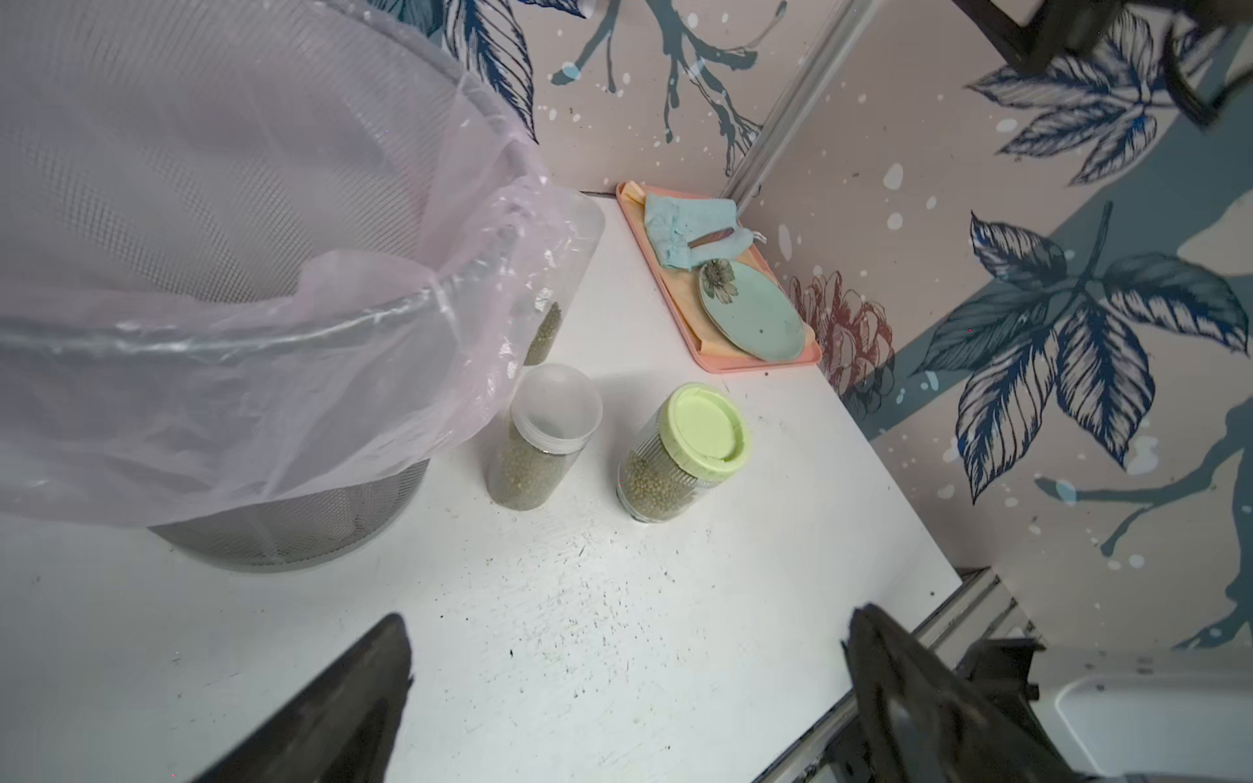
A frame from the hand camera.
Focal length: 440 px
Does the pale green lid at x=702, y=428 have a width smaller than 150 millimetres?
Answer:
Yes
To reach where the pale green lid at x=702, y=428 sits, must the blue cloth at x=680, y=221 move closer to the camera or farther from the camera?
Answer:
Closer
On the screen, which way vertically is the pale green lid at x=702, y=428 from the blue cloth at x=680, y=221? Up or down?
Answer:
Down
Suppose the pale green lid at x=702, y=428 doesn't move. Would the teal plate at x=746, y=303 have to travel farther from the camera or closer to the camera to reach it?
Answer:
Closer
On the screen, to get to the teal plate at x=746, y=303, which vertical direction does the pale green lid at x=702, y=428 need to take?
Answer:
Up
